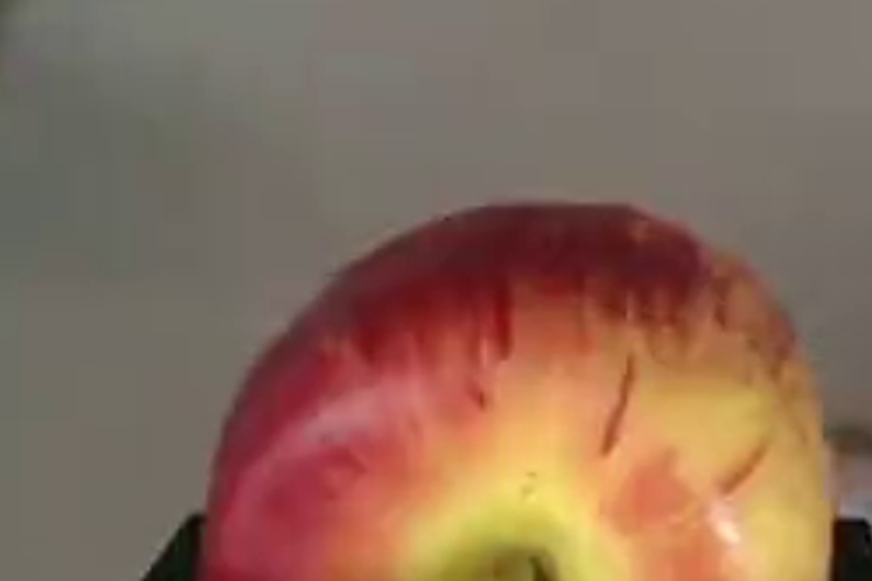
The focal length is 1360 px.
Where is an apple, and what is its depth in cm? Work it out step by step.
Position in the image: (516, 537)
Opposite edges: (204, 535), (823, 574)
Size in pixels = √((823 - 204)² + (574 - 535)²) = 620 px
Actual size ≈ 5.8 cm
Depth = focal length · actual size / size in pixels = 1360 · 5.8 / 620 = 12.7 cm
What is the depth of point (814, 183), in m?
0.411
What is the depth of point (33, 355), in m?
0.420
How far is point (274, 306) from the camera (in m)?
0.417
